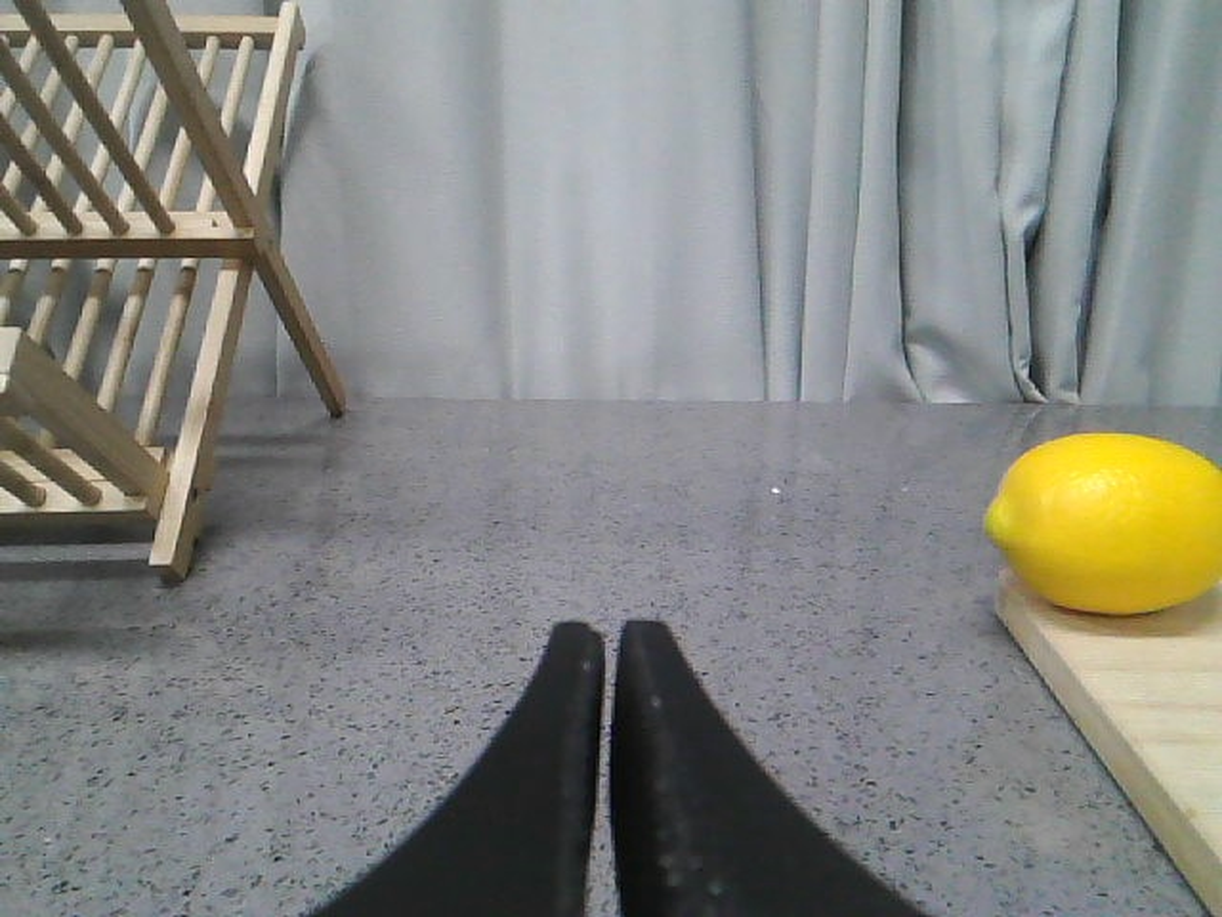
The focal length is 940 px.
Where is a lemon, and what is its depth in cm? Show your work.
Position in the image: (1104, 520)
Edge pixels: (1103, 434), (1103, 612)
Size in pixels = 612 - 434 = 178 px
Actual size ≈ 6.2 cm
Depth = focal length · actual size / size in pixels = 940 · 6.2 / 178 = 32.7 cm
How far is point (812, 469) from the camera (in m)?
0.565
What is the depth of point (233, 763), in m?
0.293
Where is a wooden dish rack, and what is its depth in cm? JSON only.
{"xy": [107, 201], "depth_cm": 46.1}
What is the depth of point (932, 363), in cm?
72.0
